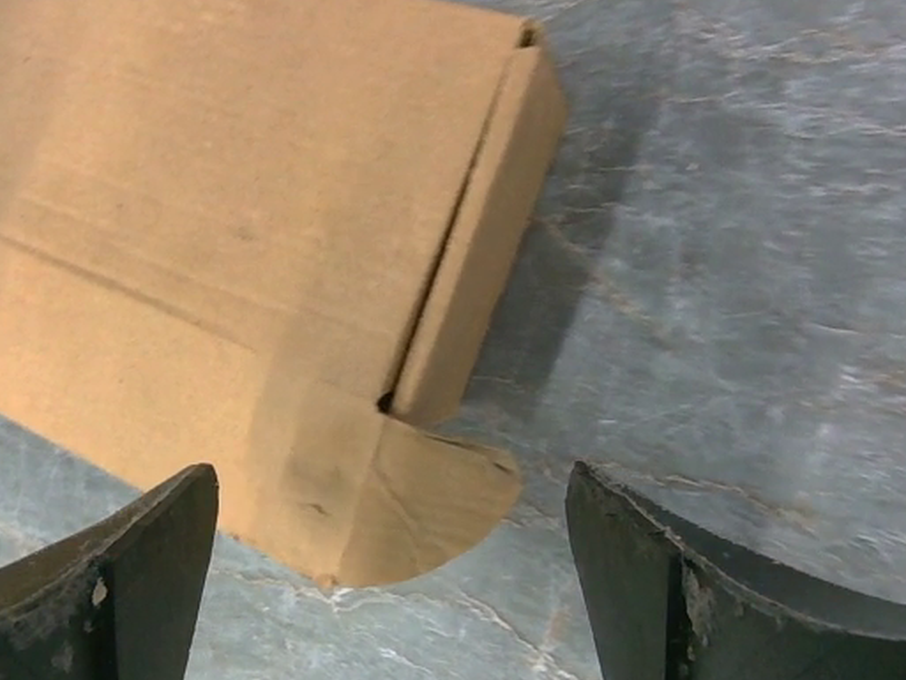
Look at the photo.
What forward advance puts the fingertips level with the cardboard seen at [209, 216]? ~6.5 centimeters
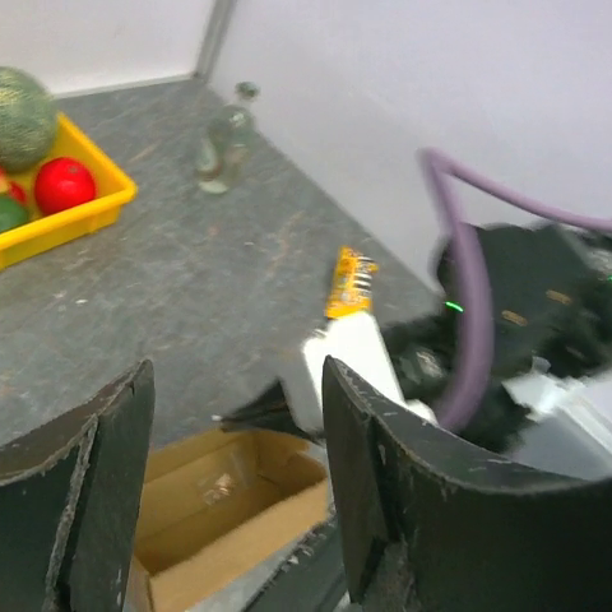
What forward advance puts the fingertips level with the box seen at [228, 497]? ~9.0 centimeters
